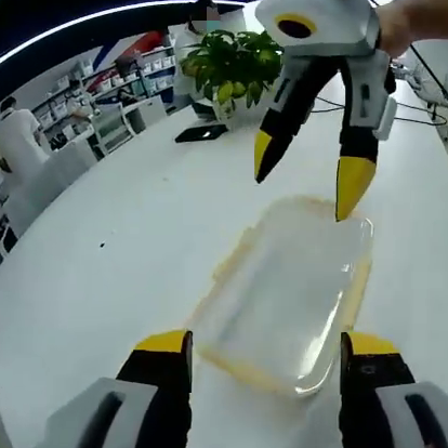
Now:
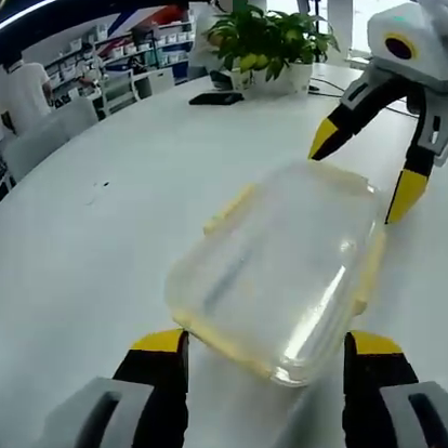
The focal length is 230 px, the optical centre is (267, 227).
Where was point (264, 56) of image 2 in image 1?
[240, 84]
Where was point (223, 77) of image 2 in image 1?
[205, 108]
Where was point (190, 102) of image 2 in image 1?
[176, 139]
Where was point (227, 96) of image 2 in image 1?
[211, 130]
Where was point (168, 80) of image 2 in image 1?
[158, 108]
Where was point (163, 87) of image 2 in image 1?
[155, 116]
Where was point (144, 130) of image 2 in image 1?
[133, 178]
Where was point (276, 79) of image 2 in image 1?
[257, 104]
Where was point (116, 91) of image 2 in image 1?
[109, 126]
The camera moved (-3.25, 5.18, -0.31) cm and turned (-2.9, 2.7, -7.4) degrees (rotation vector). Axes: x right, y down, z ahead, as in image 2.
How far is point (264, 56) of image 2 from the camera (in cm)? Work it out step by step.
Match in image 1: (240, 84)
Lens distortion: too large to triangulate
Estimated depth ≈ 49.7 cm
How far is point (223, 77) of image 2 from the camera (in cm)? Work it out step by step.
Match in image 1: (205, 108)
Lens distortion: too large to triangulate
Estimated depth ≈ 66.9 cm
